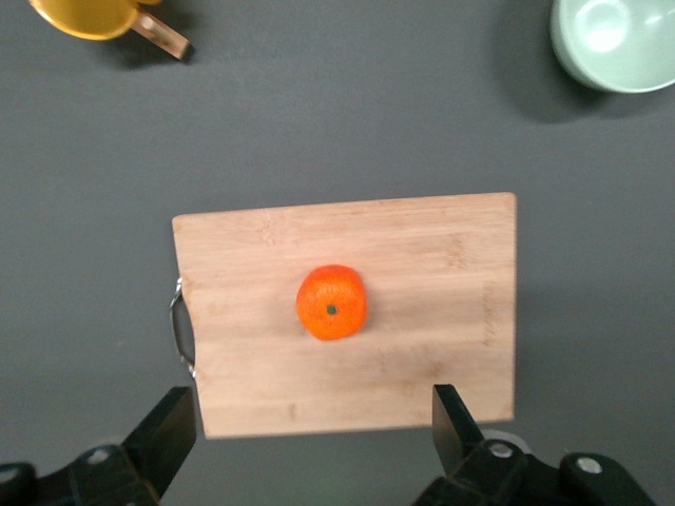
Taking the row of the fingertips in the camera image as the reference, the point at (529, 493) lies below it.
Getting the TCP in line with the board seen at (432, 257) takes 10.0 cm to the right and 4.1 cm up.
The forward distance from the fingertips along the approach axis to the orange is 18.9 cm.
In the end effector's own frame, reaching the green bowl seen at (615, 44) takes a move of 25.6 cm to the right, 23.5 cm up and 22.1 cm forward.
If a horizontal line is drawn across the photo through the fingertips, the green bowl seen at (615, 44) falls above it.
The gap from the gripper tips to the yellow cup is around 33.6 cm.
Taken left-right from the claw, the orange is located 0.2 cm to the right.
